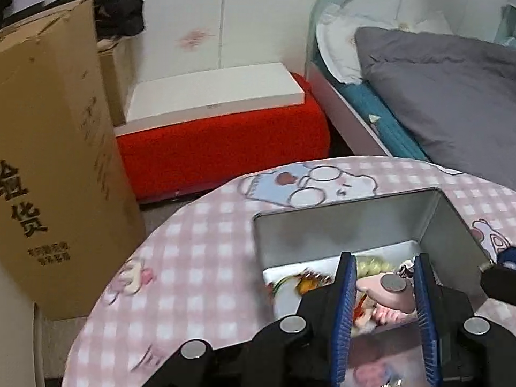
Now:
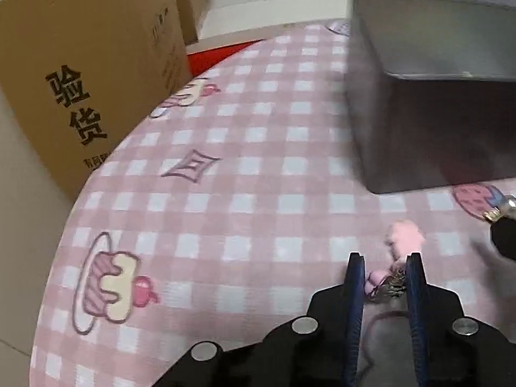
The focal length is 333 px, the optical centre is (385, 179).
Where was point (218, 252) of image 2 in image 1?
out of view
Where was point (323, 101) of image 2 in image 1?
[244, 292]
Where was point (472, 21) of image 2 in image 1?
[367, 211]
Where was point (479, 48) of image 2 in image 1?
[375, 227]
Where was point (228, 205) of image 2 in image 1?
out of view
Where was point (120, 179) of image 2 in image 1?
[97, 366]
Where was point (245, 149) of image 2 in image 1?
hidden
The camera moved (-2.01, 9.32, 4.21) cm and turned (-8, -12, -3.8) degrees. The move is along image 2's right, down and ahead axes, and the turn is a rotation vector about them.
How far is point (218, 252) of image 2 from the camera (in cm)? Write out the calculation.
Same point in image 1: out of view, so can't triangulate
Depth ≈ 12.9 cm
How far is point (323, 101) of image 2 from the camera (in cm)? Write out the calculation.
Same point in image 1: (244, 292)
Lens distortion: too large to triangulate
Depth ≈ 20.1 cm
